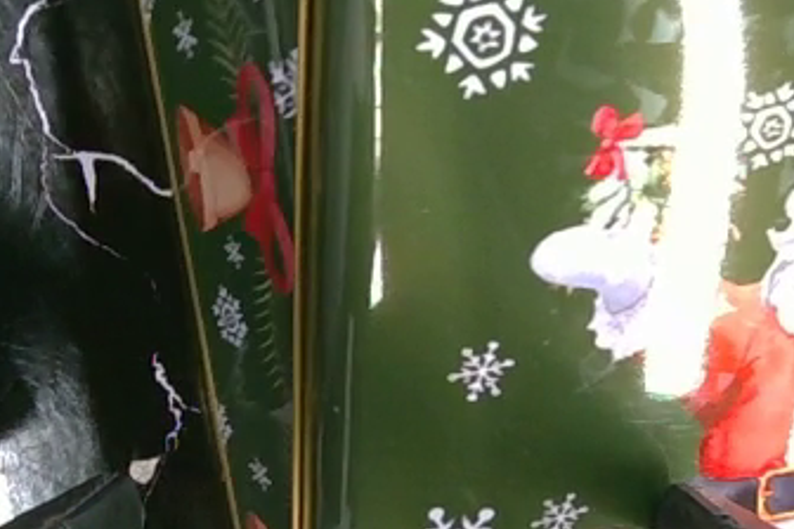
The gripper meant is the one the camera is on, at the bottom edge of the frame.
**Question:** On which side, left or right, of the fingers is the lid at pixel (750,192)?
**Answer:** Looks like right.

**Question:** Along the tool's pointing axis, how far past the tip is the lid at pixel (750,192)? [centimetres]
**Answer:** Roughly 2.4 centimetres.

